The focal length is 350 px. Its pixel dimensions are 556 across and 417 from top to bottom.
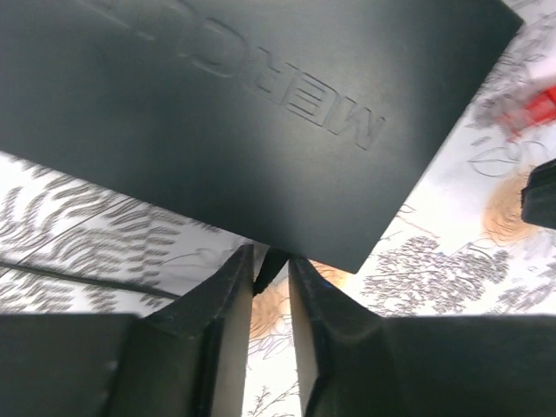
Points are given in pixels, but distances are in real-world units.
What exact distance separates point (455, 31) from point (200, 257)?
4.65 inches

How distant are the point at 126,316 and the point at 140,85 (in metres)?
0.072

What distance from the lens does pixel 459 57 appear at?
0.102 m

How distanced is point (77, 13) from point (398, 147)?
9.5cm

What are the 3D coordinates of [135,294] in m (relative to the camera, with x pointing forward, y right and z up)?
(0.147, -0.061, -0.037)

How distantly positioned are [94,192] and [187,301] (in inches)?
2.60

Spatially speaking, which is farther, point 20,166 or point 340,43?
point 20,166

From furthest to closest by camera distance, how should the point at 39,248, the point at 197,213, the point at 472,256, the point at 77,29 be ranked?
the point at 472,256, the point at 39,248, the point at 197,213, the point at 77,29

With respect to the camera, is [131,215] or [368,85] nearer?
[368,85]

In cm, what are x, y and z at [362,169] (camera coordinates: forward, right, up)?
(11.3, 2.7, 1.2)

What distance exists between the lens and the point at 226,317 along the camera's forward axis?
7.5 cm

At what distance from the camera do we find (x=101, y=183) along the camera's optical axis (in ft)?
0.324

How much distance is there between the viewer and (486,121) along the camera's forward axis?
0.148 metres

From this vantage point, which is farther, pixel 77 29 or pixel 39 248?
pixel 39 248

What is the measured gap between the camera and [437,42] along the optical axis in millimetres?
98

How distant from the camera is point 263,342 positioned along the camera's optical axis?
17.5cm

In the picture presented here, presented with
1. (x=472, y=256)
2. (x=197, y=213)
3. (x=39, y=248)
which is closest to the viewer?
(x=197, y=213)

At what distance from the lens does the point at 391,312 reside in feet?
0.608

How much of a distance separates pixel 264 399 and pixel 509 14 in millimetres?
202

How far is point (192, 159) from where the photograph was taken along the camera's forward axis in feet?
0.327

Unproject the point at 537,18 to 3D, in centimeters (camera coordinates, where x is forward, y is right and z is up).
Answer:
(13.3, 9.8, 7.2)

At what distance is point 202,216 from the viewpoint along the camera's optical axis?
10.9cm

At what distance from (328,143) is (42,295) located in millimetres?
128
